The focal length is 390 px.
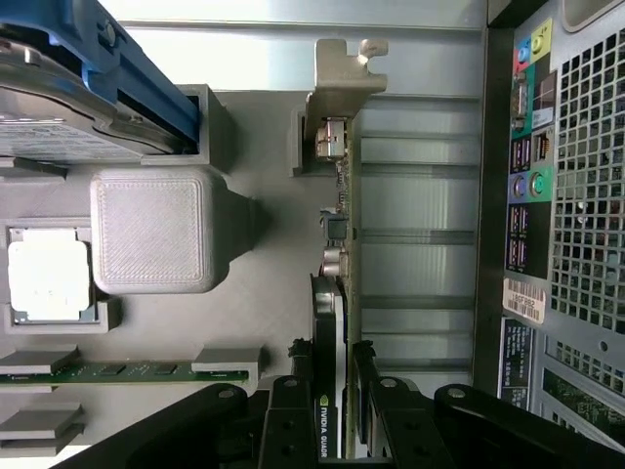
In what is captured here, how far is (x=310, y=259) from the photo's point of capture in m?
0.230

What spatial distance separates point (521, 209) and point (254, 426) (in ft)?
0.571

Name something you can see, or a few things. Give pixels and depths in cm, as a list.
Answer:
- gpu (343, 245): 16.1 cm

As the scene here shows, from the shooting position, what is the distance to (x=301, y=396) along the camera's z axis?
101mm

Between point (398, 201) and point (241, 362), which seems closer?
point (241, 362)

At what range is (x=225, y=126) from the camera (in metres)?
0.213

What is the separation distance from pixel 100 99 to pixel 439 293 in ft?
0.666

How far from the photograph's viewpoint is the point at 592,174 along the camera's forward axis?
0.153 m

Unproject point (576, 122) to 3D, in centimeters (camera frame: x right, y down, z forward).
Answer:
(11.3, -5.0, 16.2)

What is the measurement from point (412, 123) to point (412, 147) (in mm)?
14

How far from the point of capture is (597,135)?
15.1 cm

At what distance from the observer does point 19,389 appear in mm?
205

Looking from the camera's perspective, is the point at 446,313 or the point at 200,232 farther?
the point at 446,313

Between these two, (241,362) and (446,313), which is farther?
(446,313)

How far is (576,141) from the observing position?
161 millimetres

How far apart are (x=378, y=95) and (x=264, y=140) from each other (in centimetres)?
7.3

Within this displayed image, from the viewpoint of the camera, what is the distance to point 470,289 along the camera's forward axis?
0.773ft

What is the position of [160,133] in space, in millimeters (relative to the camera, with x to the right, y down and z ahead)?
(-61, -43, 155)
